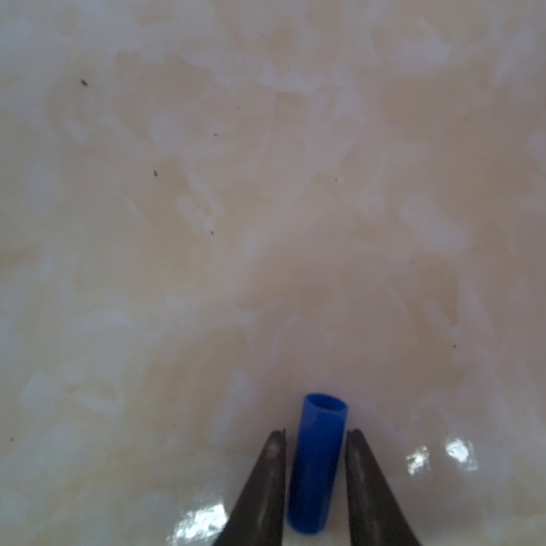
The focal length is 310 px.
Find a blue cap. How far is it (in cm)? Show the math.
Location: (317, 463)
Edge pixels: (294, 460), (337, 468)
Apparent size = sqrt((337 - 294)**2 + (468 - 460)**2) = 44 px
True size ~ 1.3 cm
Distance from the camera = focal length * true size / apparent size = 310 * 1.3 / 44 = 9.2 cm
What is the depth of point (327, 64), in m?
0.106
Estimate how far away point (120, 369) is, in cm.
10.2
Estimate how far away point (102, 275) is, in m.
0.103
